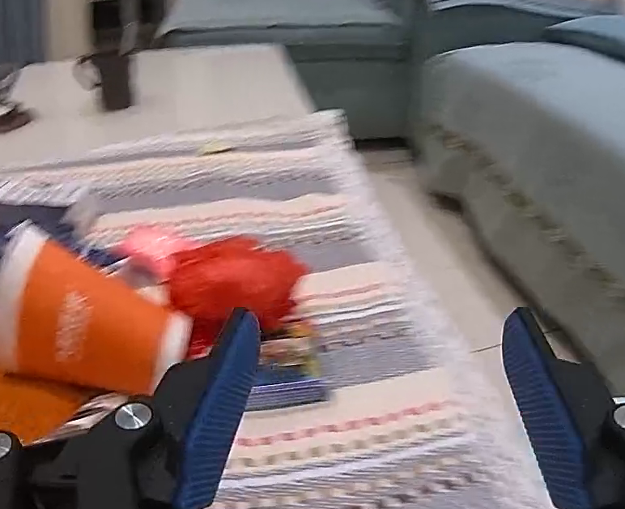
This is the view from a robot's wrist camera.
What distance is the surface at (520,142) from the camera at? Reply in plain English.
Answer:
It's about 34.4 inches away.
From this vantage point, how far off is the surface at (49,346)? Reply in plain English.
Answer:
Looks like 10.1 inches.
Range to the surface at (505,276)? Reply in plain English.
Answer:
40.7 inches from the camera.
